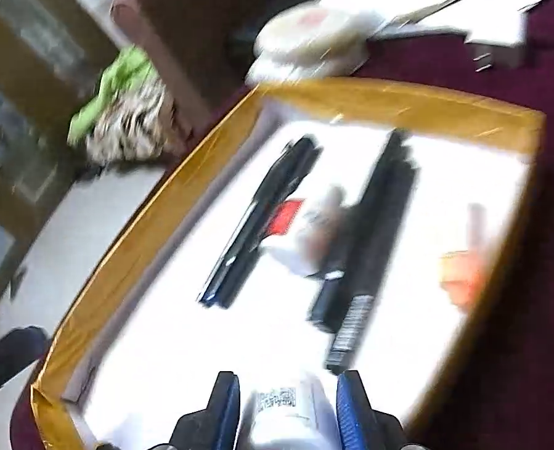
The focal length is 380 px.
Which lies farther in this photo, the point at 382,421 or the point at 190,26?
the point at 190,26

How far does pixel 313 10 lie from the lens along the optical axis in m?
0.366

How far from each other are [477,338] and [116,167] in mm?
2607

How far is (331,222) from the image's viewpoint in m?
0.212

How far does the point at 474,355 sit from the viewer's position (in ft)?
0.501

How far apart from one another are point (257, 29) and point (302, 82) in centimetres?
113.0

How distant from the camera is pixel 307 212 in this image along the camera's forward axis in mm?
206

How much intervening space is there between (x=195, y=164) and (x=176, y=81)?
1.160 m

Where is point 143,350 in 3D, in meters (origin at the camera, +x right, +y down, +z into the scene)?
(-0.094, 0.085, 0.243)

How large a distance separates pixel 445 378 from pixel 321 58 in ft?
0.996

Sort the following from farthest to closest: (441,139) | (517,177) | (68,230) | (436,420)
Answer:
(68,230) → (441,139) → (517,177) → (436,420)

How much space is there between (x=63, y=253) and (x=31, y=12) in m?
1.949

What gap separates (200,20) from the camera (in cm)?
121.2

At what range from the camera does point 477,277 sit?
15.7 centimetres

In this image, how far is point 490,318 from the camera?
6.27 inches

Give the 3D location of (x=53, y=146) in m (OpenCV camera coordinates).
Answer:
(-1.721, -0.677, 2.556)

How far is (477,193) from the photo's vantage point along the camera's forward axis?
19.9cm

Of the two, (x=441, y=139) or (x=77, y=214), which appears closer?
(x=441, y=139)

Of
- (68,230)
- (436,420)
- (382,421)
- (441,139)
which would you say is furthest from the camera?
(68,230)

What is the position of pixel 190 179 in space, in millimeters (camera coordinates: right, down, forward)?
(-68, -37, 296)

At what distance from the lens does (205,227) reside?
291 millimetres

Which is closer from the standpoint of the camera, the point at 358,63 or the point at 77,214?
the point at 358,63

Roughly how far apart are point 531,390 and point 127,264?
273mm
